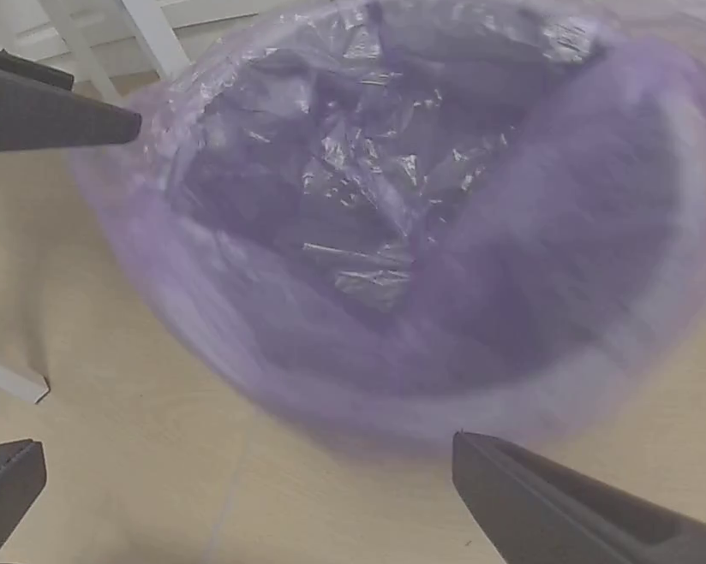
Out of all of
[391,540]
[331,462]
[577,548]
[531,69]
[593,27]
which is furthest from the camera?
[331,462]

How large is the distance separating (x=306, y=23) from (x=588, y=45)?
0.15 m

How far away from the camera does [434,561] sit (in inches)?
11.71

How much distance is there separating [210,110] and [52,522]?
410 millimetres

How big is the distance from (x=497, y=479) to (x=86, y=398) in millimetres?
444

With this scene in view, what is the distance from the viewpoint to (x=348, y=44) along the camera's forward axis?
0.758 ft

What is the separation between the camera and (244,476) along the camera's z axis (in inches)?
13.69

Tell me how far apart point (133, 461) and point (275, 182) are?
11.80 inches

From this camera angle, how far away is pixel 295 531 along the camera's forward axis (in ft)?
1.05

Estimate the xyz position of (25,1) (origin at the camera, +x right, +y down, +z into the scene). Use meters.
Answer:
(-0.585, -0.520, 0.566)

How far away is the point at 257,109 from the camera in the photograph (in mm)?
223

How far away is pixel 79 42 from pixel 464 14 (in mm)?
626

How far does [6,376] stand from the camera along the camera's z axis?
1.172ft

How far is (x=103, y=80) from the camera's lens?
0.61 meters

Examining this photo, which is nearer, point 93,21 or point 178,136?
point 178,136

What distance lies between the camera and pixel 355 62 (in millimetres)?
237

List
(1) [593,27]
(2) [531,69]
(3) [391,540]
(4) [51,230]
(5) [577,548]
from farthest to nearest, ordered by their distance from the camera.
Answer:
1. (4) [51,230]
2. (3) [391,540]
3. (2) [531,69]
4. (1) [593,27]
5. (5) [577,548]

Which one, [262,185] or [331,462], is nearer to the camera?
[262,185]

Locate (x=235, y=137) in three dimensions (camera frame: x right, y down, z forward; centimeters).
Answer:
(-5.9, -7.5, 21.5)

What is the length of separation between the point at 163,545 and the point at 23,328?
0.34 metres

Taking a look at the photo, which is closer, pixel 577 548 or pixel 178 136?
pixel 577 548

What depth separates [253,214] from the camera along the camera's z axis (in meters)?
0.22

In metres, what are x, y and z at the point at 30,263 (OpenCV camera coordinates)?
(-0.455, -0.017, 0.524)
